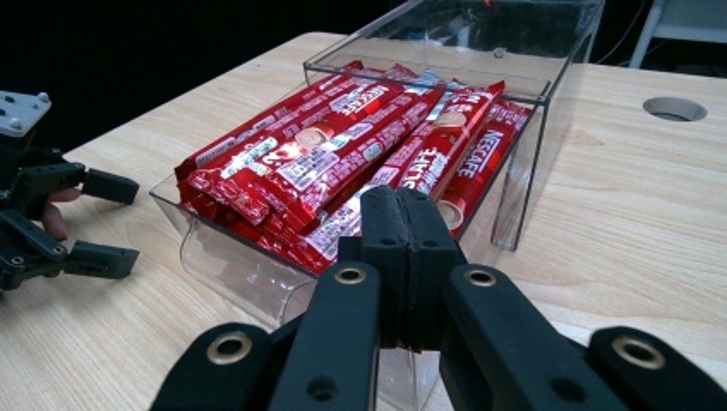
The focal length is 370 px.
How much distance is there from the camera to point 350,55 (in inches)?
10.59

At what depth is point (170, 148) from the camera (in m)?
0.41

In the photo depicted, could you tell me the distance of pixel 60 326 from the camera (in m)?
0.25

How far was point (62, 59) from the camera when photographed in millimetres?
904

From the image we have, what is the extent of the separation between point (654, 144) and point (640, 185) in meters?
0.07

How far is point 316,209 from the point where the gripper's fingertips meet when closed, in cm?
4.3

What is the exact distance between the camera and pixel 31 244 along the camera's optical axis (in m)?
0.23

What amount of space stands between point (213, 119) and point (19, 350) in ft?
0.96

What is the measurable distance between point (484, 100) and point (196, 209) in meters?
0.15

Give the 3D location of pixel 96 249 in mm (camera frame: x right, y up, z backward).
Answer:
(-184, -31, -256)

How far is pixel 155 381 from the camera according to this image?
21.2 cm

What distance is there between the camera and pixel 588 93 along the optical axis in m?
0.40

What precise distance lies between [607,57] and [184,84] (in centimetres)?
177.5

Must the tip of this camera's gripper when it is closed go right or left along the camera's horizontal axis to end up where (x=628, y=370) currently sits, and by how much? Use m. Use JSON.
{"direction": "right", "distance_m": 0.028}

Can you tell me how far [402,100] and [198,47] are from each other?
122.2 centimetres

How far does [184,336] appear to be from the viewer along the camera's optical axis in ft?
0.76

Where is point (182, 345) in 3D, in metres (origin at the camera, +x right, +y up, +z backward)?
(-0.110, -0.086, -0.227)

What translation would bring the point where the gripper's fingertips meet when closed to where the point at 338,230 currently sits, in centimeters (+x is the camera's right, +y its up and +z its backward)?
(-1.8, -0.3, -3.6)

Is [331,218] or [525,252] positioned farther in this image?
[525,252]

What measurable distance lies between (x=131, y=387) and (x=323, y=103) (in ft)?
0.64

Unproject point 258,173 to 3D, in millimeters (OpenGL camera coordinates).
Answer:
(-46, 14, -163)

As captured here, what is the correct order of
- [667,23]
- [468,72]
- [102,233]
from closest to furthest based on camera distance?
1. [468,72]
2. [102,233]
3. [667,23]

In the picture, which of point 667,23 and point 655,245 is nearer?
point 655,245

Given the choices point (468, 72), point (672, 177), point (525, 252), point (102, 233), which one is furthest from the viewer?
point (102, 233)

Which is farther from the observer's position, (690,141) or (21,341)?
(690,141)

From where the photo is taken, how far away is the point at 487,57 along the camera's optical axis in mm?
343

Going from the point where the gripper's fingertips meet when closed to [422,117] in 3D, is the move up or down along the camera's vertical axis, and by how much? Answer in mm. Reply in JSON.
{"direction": "up", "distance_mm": 54}
